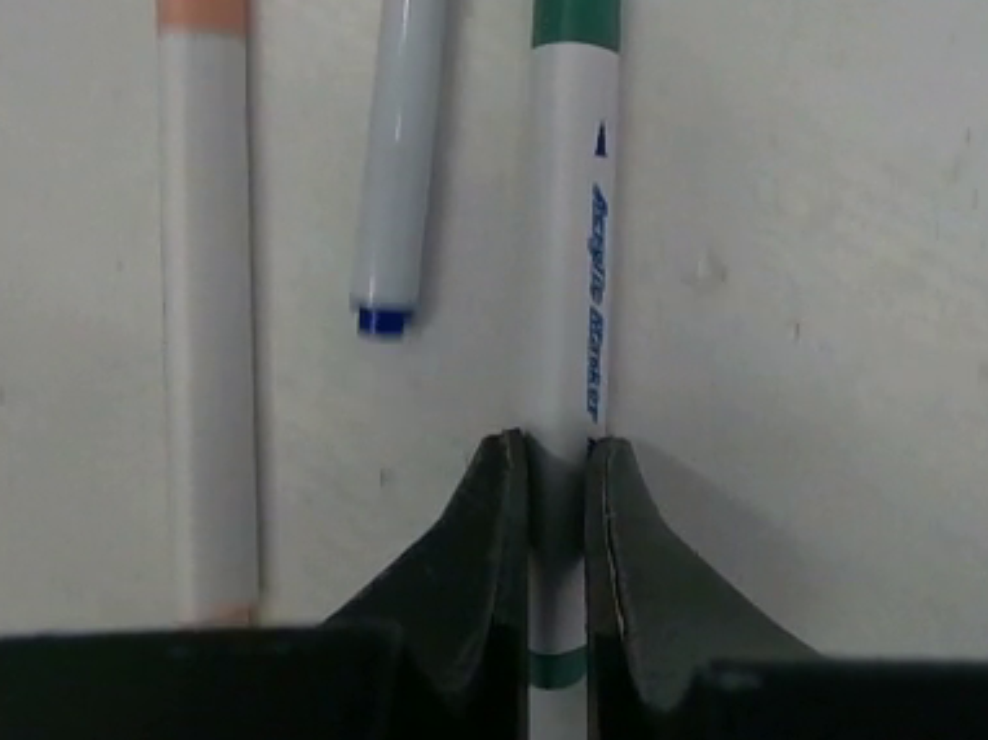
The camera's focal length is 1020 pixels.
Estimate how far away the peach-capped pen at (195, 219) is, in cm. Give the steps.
True span ~ 1.2 cm
Edges: (165, 220), (250, 218)
Span in pixels = sqrt((250 - 165)**2 + (220 - 218)**2) = 85 px
Depth = focal length * true span / span in pixels = 1020 * 1.2 / 85 = 14.4 cm
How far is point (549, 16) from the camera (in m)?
0.142
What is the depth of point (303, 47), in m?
0.153
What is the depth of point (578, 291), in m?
0.146
